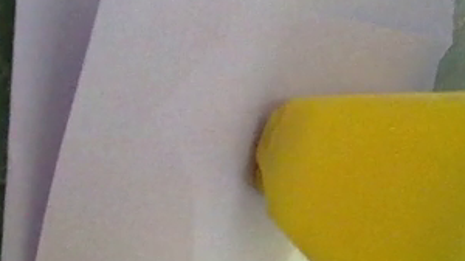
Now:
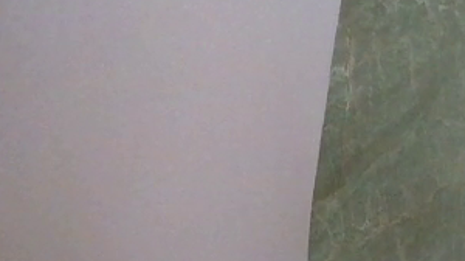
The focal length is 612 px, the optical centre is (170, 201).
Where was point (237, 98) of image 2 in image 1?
out of view
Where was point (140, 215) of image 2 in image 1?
out of view
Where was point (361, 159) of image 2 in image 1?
out of view
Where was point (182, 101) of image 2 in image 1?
out of view
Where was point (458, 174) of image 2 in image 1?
out of view
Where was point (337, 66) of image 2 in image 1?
out of view
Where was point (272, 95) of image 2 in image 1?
out of view
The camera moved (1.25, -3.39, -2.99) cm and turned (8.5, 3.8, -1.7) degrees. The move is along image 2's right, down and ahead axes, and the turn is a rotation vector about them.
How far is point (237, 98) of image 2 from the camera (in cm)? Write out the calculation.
Same point in image 1: out of view, so can't triangulate
Estimated depth ~ 13.0 cm
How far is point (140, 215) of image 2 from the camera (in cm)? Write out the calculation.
Same point in image 1: out of view, so can't triangulate
Estimated depth ~ 11.5 cm
